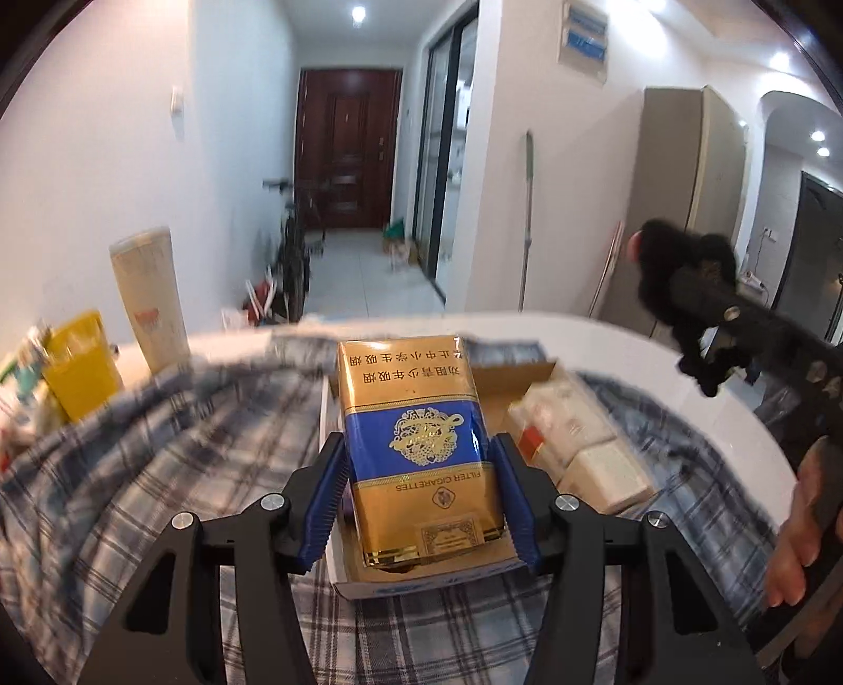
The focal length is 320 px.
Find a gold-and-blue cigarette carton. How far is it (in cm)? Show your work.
Position in the image: (422, 477)
Edges: (350, 459), (486, 434)
Size in the image = √((486 - 350)² + (459 - 434)²) = 138 px
Actual size ≈ 4.6 cm
Distance from the camera = focal length × actual size / size in the image = 320 × 4.6 / 138 = 10.7 cm
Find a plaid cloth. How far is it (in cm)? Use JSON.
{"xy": [203, 441], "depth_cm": 23.1}
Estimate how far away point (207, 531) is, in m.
0.061
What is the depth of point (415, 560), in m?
0.086
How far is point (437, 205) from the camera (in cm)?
234.9
